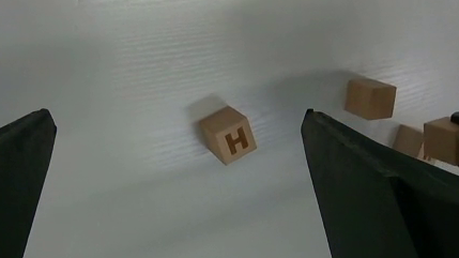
1. which direction should the gripper slide sideways so it gets farther from the plain wood block at (450, 142)?
left
2. Which sideways direction, as seen in the image, moves the gripper toward the small light-brown wooden cube at (227, 132)?
right
3. i'm wondering: would 7 cm forward leave the fingertips short of the plain wood block at (450, 142)? Reply YES or NO.
YES
